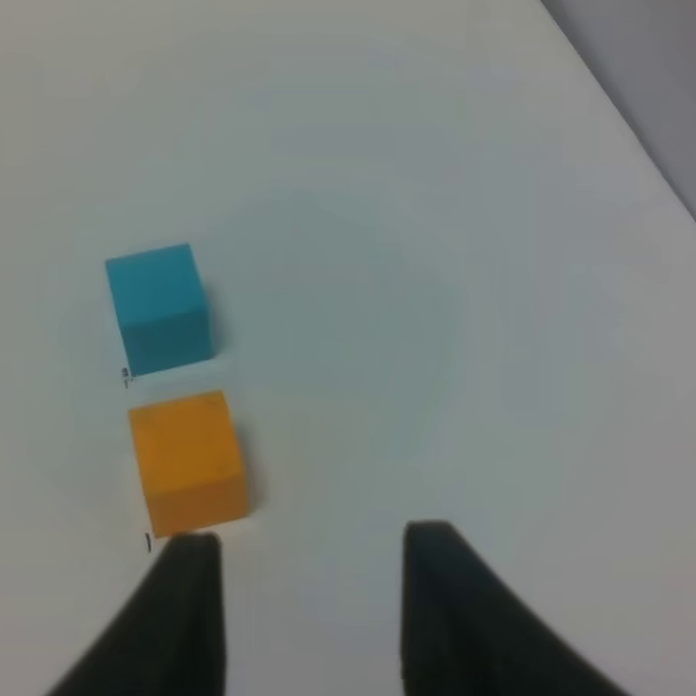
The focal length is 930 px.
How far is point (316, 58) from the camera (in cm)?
60.9
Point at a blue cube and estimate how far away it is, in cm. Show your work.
Location: (156, 284)
Endpoints: (148, 252), (175, 364)
Size in the image = √((175 − 148)² + (364 − 252)²) = 115 px
Actual size ≈ 5.5 cm
Distance from the camera = focal length × actual size ÷ size in the image = 930 × 5.5 ÷ 115 = 44.5 cm
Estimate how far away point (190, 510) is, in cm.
37.9
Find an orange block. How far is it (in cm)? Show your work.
Location: (190, 463)
Endpoints: (175, 400), (204, 525)
Size in the image = √((204 − 175)² + (525 − 400)²) = 128 px
Actual size ≈ 5.4 cm
Distance from the camera = focal length × actual size ÷ size in the image = 930 × 5.4 ÷ 128 = 39.2 cm
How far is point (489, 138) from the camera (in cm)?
56.1
